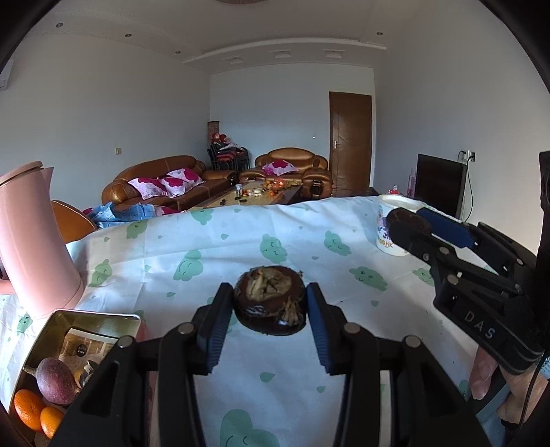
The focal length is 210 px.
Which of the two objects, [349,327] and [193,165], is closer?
[349,327]

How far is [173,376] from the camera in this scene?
50mm

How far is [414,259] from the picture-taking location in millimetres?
328

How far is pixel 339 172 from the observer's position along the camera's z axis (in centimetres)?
403.8

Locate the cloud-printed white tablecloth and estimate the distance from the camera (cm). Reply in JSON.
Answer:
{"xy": [241, 241], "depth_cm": 37.1}

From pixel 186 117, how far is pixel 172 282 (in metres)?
4.095

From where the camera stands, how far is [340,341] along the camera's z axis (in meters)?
0.072

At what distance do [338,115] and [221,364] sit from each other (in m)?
4.484

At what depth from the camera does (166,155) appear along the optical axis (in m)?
3.041

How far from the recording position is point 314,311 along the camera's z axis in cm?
9.9

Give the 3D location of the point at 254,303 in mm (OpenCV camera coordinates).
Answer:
(-8, 35, 104)

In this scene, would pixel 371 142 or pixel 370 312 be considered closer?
pixel 370 312

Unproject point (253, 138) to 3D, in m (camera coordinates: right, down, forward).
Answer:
(-0.321, -2.039, 4.083)

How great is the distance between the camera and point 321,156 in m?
3.952

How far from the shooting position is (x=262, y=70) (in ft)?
11.309

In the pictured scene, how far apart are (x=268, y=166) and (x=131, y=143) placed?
7.461 feet

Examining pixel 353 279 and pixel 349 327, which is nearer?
pixel 349 327

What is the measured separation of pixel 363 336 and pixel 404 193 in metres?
3.310
